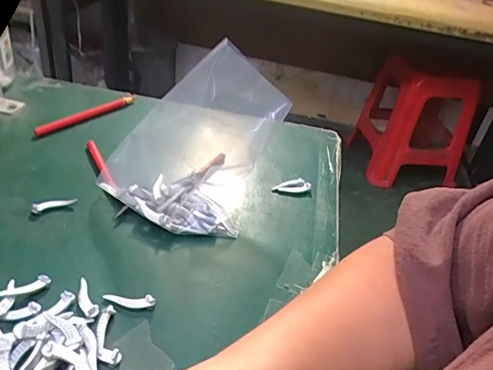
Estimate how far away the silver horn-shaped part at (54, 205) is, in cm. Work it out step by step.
Opposite edges: (30, 209), (77, 202)
Physical size across the view: about 4.4 cm
Size in pixels = sqrt((77 - 30)^2 + (209 - 202)^2) = 48 px
Focal length: about 440 px
Distance = focal length * physical size / size in pixels = 440 * 4.4 / 48 = 40.3 cm
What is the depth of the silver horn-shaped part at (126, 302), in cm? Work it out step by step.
Opposite edges: (103, 298), (155, 298)
Physical size across the view: about 3.9 cm
Size in pixels = 155 - 103 = 52 px
Distance = focal length * physical size / size in pixels = 440 * 3.9 / 52 = 33.0 cm
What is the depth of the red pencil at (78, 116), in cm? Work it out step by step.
Opposite edges: (34, 134), (134, 98)
Physical size across the view: about 13.1 cm
Size in pixels = sqrt((134 - 34)^2 + (134 - 98)^2) = 106 px
Distance = focal length * physical size / size in pixels = 440 * 13.1 / 106 = 54.4 cm
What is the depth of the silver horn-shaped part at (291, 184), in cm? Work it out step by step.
Opposite edges: (272, 191), (309, 182)
Physical size across the view: about 4.2 cm
Size in pixels = sqrt((309 - 272)^2 + (191 - 182)^2) = 38 px
Distance = focal length * physical size / size in pixels = 440 * 4.2 / 38 = 48.6 cm
